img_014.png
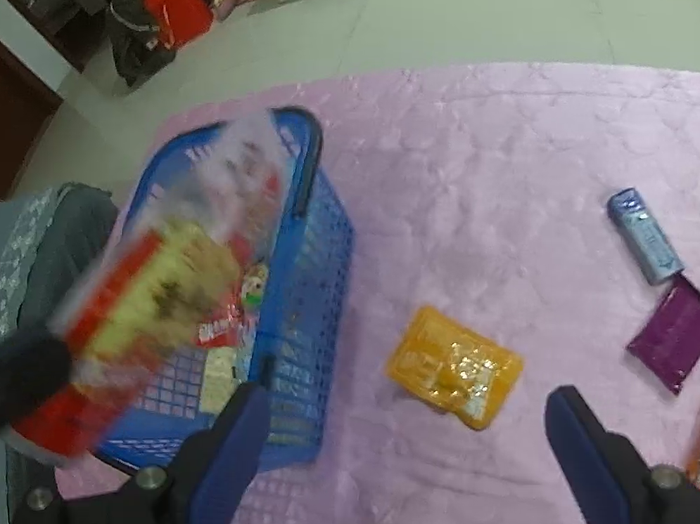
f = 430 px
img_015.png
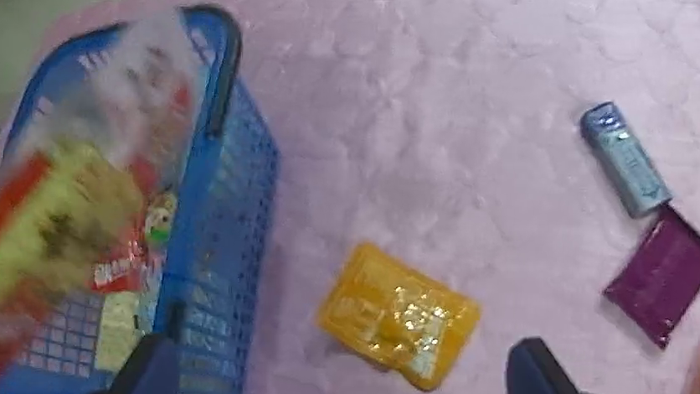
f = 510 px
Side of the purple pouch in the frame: right.
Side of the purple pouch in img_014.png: right.
